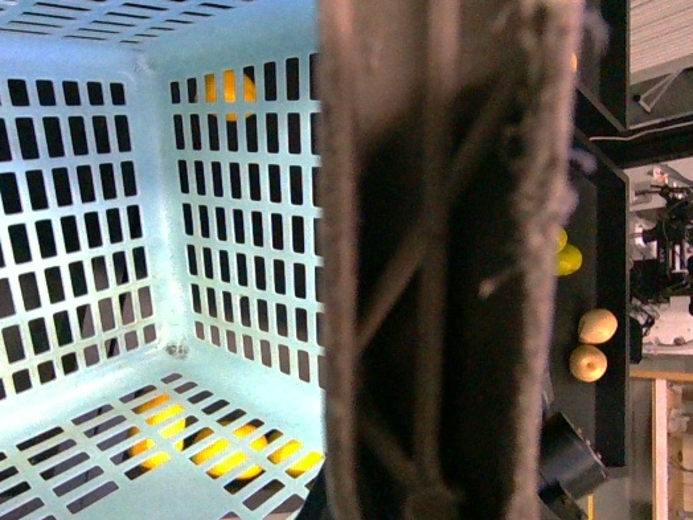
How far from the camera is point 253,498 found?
26.3cm

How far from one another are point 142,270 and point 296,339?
0.119m

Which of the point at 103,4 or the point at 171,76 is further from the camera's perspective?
the point at 171,76

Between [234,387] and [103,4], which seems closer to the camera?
[103,4]

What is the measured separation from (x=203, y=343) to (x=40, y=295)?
106 mm

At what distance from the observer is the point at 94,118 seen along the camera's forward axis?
312mm

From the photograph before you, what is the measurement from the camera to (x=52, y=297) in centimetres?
30.3

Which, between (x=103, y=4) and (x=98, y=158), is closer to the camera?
(x=103, y=4)

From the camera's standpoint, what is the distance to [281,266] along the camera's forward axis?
1.000 ft

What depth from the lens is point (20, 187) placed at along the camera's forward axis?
0.275 meters

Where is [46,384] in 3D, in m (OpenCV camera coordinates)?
(-0.176, 0.073, 0.305)

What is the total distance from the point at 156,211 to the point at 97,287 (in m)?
0.061

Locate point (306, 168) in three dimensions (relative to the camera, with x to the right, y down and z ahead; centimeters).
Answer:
(-2.1, -4.7, 27.5)

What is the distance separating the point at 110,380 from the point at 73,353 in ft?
0.092

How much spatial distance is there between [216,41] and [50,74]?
0.294 ft

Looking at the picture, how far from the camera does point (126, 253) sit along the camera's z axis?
327mm

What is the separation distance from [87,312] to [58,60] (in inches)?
5.68

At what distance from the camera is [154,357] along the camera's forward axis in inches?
13.84

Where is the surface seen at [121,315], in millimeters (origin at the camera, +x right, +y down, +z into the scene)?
(-140, 35, 326)

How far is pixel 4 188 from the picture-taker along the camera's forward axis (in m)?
0.271

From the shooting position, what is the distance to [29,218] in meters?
0.281
